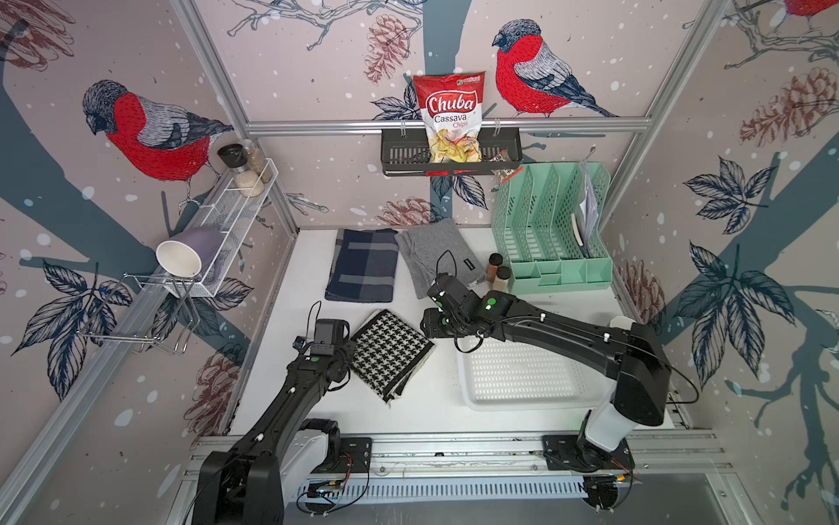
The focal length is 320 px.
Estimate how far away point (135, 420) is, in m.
0.615
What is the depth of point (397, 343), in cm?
88.5
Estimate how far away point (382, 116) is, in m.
0.966
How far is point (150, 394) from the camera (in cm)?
65.4
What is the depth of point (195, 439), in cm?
76.8
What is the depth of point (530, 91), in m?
0.920
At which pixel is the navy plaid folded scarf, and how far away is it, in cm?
(364, 264), 109.9 cm
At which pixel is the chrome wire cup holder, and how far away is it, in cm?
(147, 312), 60.2 cm
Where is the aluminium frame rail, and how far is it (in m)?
(488, 127), 0.955 m
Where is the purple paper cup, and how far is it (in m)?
(189, 255), 0.619 m
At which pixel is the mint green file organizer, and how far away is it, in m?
(549, 229), 1.183 m
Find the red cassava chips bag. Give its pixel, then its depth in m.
(451, 105), 0.819 m
